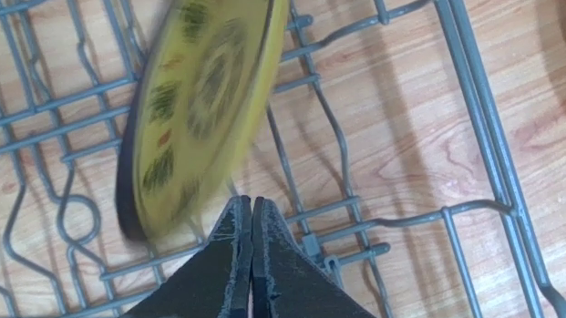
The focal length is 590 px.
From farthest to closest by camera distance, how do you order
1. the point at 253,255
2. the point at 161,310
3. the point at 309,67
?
the point at 309,67, the point at 253,255, the point at 161,310

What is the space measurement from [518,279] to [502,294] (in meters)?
0.012

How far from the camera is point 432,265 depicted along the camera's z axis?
0.339 meters

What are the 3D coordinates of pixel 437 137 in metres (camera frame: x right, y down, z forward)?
(0.086, -0.012, 0.336)

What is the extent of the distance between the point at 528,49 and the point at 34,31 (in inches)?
10.98

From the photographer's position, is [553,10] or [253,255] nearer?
[253,255]

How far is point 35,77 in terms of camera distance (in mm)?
326

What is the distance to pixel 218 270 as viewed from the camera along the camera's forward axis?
0.315 ft

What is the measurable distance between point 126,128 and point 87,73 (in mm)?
50

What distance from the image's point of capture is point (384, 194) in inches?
13.25

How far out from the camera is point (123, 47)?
32.5 centimetres

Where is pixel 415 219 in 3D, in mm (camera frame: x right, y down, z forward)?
(73, 33, 334)

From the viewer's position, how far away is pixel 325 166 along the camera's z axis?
33.5cm

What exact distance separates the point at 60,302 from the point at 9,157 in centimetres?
8.8

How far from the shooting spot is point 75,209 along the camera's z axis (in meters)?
0.334

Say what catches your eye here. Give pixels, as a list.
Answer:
- tilted yellow patterned plate (205, 74)

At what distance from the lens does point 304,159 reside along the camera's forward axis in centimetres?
33.5

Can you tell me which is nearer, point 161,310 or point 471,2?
point 161,310
